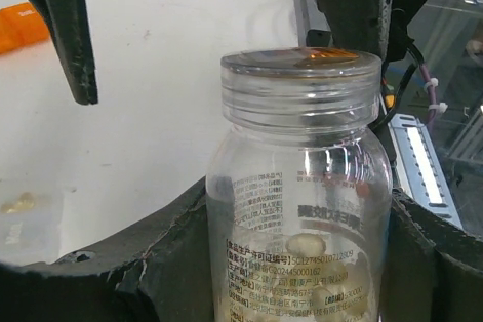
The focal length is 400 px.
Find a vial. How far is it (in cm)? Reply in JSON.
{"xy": [299, 177], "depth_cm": 9.3}
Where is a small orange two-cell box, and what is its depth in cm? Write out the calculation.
Location: (3, 31)
Endpoints: (3, 9), (13, 48)
Apparent size = sqrt((13 - 3)^2 + (48 - 9)^2) = 40 px
Actual size ≈ 3.7 cm
Distance from the camera = focal length * actual size / apparent size = 400 * 3.7 / 40 = 37.0 cm
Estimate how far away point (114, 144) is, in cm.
32.8
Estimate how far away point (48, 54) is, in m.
0.381
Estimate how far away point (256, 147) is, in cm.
9.5
